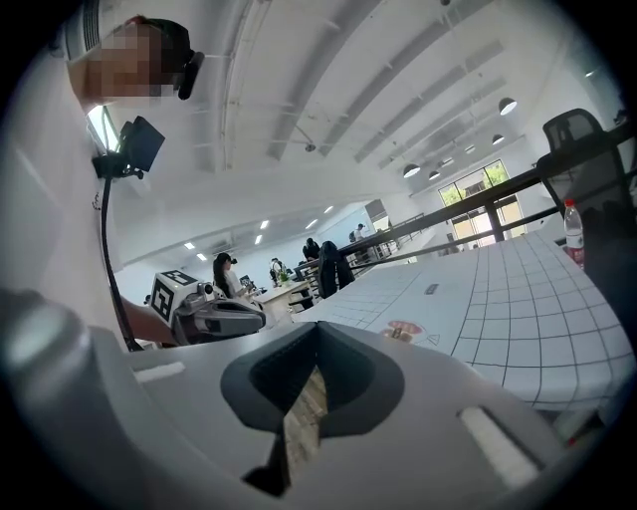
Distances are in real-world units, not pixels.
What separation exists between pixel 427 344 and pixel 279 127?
11.413 ft

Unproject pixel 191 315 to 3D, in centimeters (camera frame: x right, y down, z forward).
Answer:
(-18.2, 9.3, 16.7)

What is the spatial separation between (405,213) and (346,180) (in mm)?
2397

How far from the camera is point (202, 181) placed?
2402 millimetres

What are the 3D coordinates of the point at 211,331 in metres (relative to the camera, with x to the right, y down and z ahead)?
(-0.153, 0.115, 0.171)

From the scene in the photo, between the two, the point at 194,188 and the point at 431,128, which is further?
the point at 431,128

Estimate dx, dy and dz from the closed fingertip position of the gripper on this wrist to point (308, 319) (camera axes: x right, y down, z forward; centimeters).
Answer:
(-5.5, 33.1, 68.7)

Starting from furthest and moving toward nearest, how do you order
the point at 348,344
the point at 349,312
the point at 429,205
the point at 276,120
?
1. the point at 429,205
2. the point at 276,120
3. the point at 349,312
4. the point at 348,344

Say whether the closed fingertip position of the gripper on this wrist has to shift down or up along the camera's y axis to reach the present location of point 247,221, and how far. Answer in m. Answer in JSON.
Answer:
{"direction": "up", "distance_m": 0.619}

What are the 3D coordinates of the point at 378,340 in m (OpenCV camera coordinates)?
(0.034, 0.051, 0.074)

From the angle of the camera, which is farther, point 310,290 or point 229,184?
point 229,184

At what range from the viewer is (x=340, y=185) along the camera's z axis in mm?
3883

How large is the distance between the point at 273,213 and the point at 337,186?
6.304 ft

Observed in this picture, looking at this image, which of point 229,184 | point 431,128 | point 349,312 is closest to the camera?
point 349,312

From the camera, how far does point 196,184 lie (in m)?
2.344

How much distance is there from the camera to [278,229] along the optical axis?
5.116m

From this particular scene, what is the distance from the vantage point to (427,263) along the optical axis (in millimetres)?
801

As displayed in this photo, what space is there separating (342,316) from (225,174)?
339.2 centimetres

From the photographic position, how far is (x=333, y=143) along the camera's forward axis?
3.170 m

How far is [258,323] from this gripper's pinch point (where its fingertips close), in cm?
12.6

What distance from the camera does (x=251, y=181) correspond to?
2.871 metres

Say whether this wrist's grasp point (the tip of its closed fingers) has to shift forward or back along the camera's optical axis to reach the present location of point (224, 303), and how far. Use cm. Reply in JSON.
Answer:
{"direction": "forward", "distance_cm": 12.5}

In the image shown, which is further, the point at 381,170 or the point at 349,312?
the point at 381,170

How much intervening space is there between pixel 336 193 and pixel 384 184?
2.101 meters

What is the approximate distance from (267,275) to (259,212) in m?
2.928

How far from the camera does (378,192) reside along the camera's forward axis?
4464mm

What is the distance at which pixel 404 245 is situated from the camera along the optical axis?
4764 millimetres
